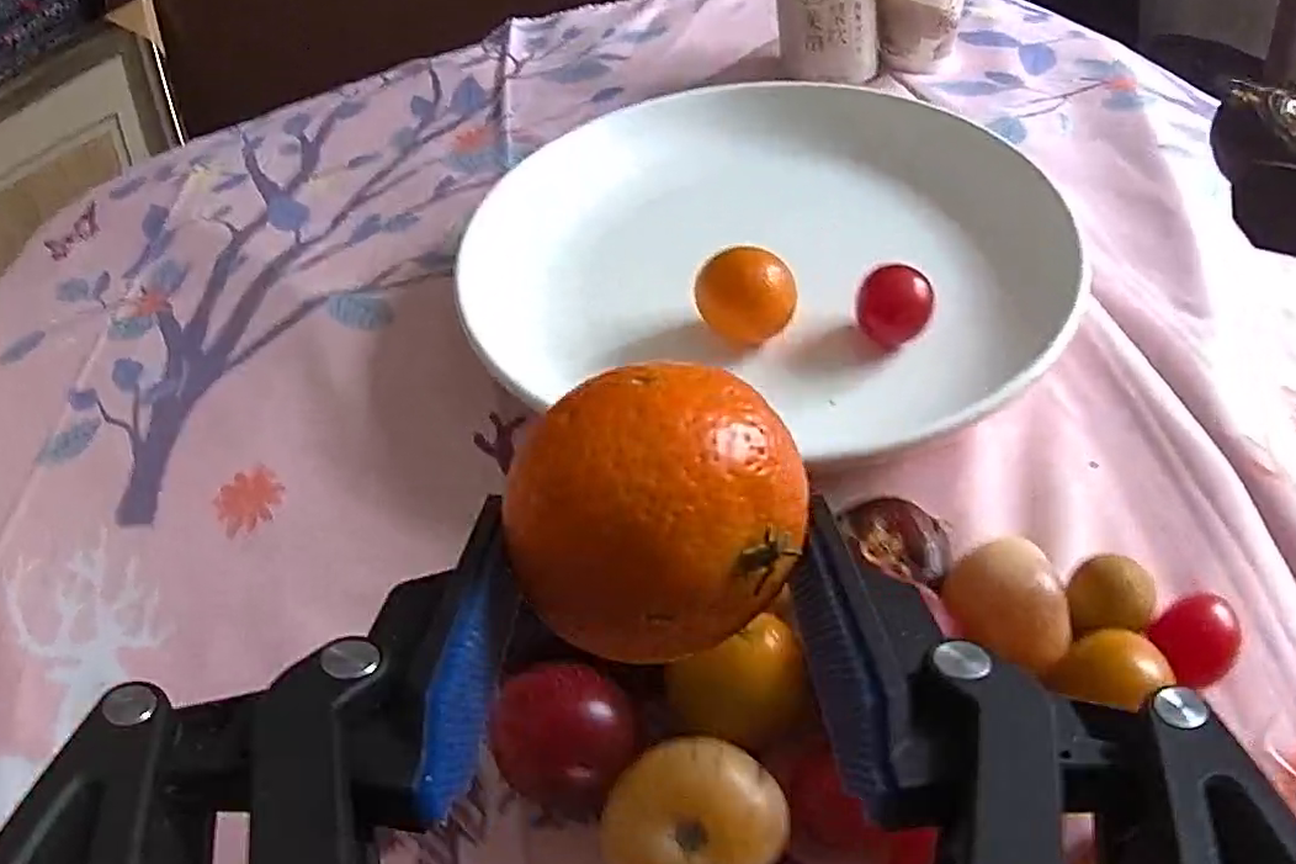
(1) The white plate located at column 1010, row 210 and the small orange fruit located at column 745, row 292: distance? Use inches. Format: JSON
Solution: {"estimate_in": 5.4}
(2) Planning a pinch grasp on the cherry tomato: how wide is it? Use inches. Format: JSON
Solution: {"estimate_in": 1.2}
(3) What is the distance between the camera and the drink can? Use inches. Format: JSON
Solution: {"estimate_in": 16.6}
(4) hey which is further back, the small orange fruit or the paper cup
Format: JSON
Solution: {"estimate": "paper cup"}
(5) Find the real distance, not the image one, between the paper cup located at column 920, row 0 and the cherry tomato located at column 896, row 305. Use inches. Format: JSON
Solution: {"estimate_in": 10.8}
